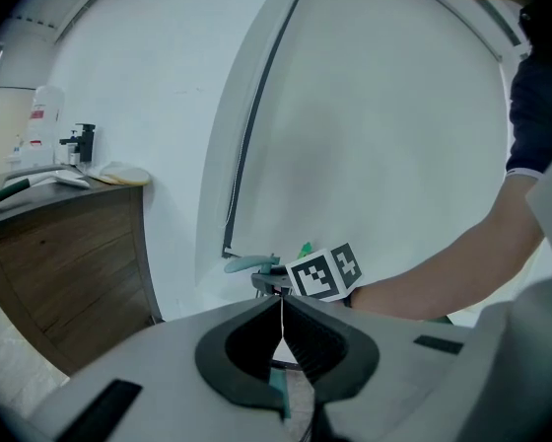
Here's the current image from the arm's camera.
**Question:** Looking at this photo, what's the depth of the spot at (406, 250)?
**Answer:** 52.9 cm

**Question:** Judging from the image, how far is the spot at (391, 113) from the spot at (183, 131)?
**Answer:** 71.1 cm

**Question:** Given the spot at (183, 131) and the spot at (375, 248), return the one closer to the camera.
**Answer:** the spot at (183, 131)

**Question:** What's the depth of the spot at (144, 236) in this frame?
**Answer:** 44.6 cm

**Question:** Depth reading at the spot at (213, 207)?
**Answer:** 47.1 cm

